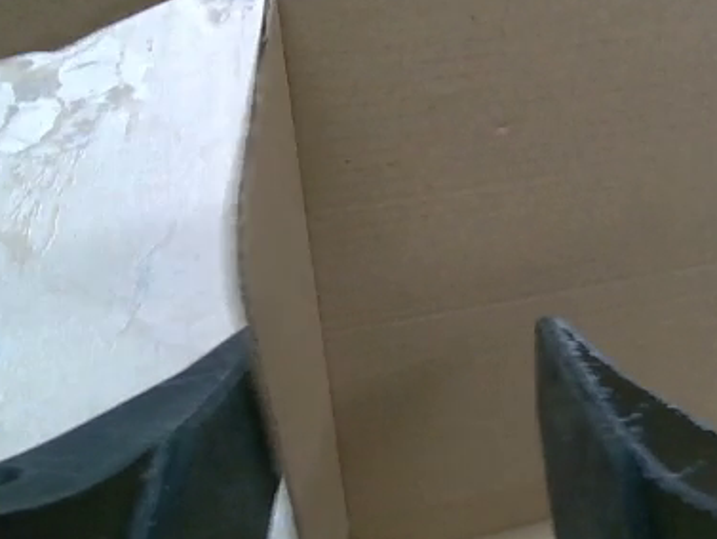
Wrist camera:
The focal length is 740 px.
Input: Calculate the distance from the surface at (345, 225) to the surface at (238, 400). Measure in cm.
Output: About 5.3 centimeters, straight-line.
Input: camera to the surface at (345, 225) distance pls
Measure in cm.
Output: Looks like 15.6 centimeters.
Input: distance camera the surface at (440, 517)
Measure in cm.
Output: About 27.2 centimeters from the camera.
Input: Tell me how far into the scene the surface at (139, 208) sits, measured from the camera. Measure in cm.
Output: The surface at (139, 208) sits about 39.5 centimeters away.
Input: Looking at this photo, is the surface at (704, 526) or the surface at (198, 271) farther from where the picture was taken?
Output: It would be the surface at (198, 271).
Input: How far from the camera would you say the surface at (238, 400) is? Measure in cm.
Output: It's 11.4 centimeters away.
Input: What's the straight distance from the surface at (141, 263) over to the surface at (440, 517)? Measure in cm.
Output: Roughly 19.3 centimeters.
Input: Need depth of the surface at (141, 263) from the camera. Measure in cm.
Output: It's about 37.7 centimeters away.
